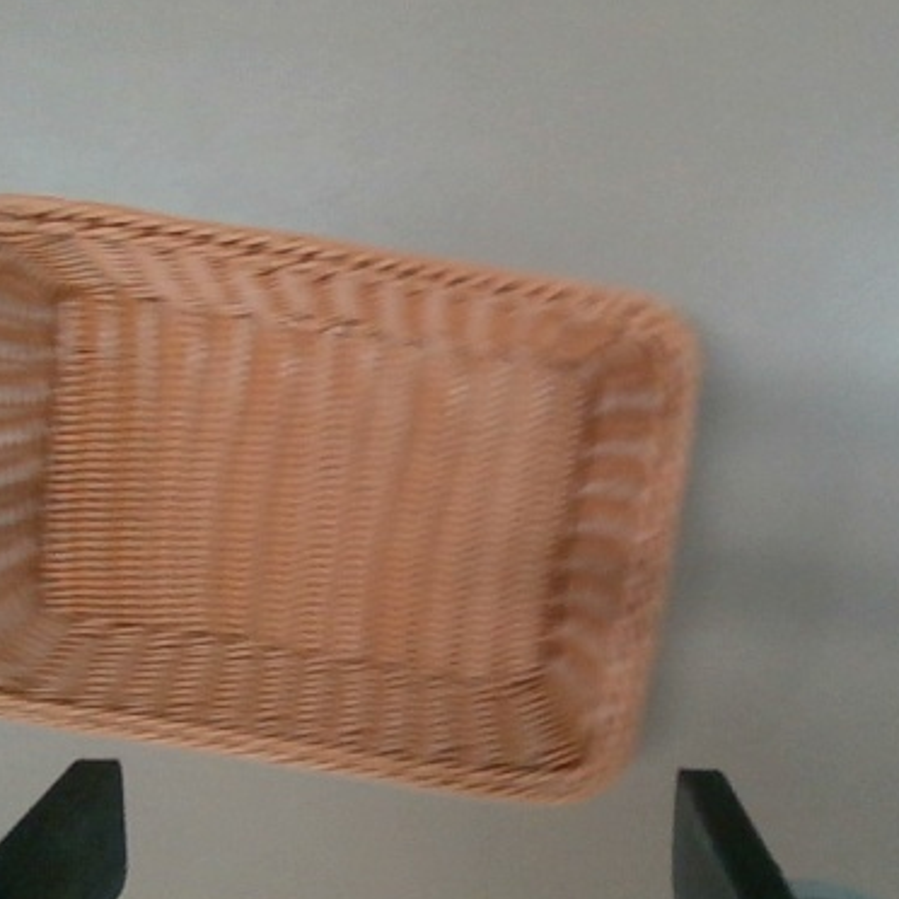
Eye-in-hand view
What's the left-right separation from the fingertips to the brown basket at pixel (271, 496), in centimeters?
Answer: Roughly 8.8 cm left.
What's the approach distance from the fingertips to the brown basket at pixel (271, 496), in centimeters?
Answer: 32.6 cm from the fingertips.
